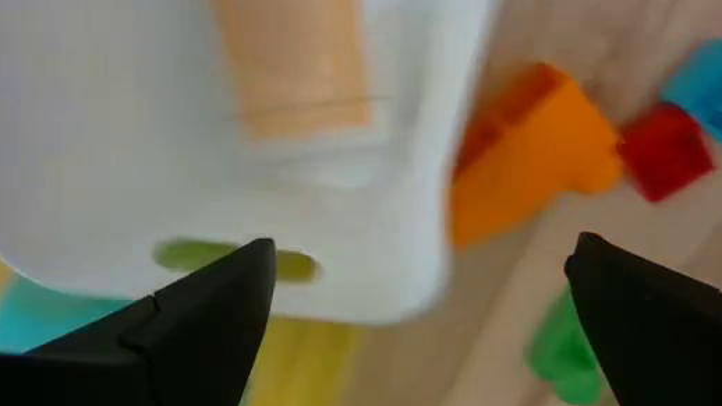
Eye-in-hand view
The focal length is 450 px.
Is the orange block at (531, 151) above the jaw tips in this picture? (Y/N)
Y

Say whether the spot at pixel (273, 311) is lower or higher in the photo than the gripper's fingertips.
lower

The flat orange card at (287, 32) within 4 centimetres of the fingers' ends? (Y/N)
N

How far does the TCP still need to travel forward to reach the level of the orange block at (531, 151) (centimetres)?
8.3 centimetres

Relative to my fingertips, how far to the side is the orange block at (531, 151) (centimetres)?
right by 5.2 centimetres

